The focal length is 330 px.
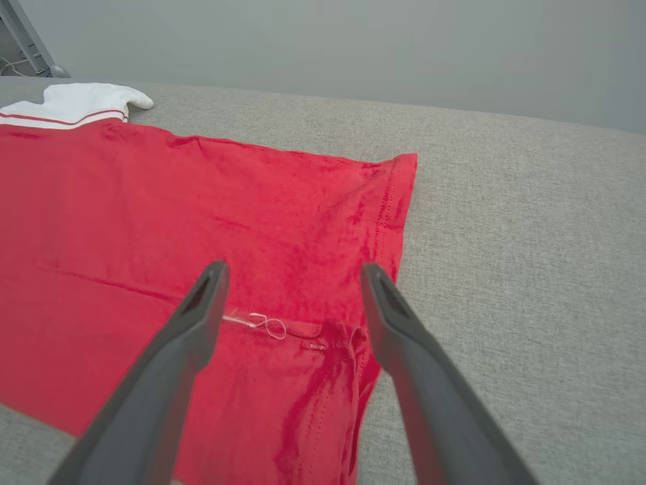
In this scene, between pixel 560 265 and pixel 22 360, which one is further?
pixel 560 265

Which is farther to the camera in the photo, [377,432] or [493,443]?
[377,432]

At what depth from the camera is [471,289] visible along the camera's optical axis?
214mm

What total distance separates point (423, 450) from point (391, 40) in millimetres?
560

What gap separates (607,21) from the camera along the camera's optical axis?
17.10 inches

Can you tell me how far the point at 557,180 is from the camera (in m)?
0.28

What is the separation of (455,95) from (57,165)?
1.823 ft

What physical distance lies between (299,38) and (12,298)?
51.9 centimetres

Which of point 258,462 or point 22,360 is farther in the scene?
point 22,360

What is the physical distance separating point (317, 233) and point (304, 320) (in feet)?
0.20

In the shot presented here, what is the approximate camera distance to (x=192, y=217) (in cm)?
23.6

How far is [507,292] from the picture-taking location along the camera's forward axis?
215 millimetres

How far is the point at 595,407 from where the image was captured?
179 mm

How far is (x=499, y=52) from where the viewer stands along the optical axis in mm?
489

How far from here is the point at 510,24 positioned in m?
0.46

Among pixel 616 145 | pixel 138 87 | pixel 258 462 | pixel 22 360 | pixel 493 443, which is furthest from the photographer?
pixel 138 87

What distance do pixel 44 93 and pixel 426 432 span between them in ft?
1.57

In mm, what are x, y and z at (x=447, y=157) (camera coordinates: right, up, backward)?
(104, 71, -292)

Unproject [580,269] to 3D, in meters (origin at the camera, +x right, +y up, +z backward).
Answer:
(0.164, -0.018, -0.228)

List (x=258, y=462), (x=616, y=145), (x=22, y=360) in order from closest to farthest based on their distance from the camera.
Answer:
(x=258, y=462) < (x=22, y=360) < (x=616, y=145)

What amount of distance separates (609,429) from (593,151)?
0.24 metres

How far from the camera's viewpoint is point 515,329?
0.660 feet

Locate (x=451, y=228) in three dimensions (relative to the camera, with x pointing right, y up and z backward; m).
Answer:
(0.088, 0.009, -0.242)
